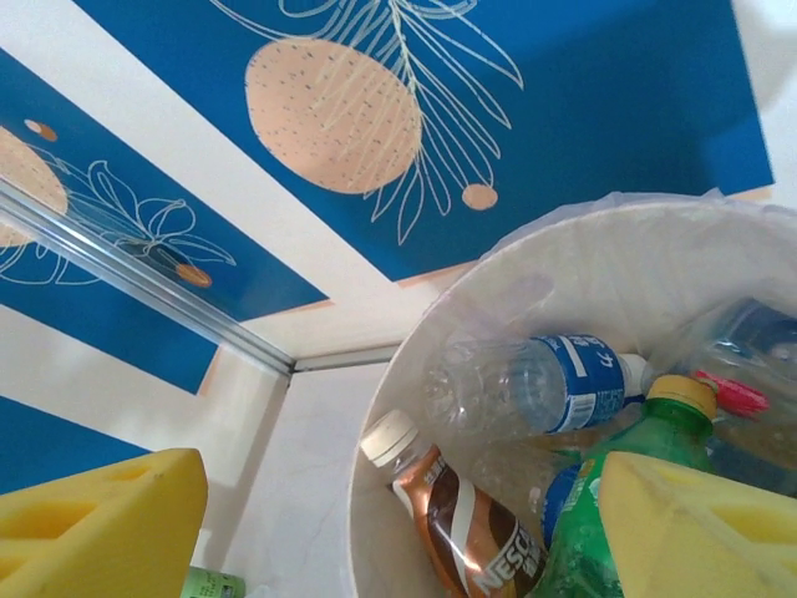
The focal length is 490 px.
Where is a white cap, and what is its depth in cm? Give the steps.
Location: (391, 435)
Endpoints: (366, 456), (410, 419)
Apparent span = sqrt((410 - 366)^2 + (456 - 419)^2) = 57 px
Actual span ≈ 3.3 cm
Depth = focal length * actual span / apparent span = 490 * 3.3 / 57 = 28.4 cm
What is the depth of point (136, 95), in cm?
47.5
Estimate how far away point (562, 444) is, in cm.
31.7
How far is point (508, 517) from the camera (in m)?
0.267
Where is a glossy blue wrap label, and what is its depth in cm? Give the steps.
Location: (590, 364)
Endpoints: (575, 335), (589, 426)
Apparent span = sqrt((589 - 575)^2 + (426 - 335)^2) = 92 px
Actual span ≈ 5.8 cm
Depth = focal length * actual span / apparent span = 490 * 5.8 / 92 = 30.9 cm
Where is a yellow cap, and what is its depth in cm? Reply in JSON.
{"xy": [693, 393], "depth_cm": 25.2}
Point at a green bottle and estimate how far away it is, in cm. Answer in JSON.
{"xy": [670, 432], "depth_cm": 24.3}
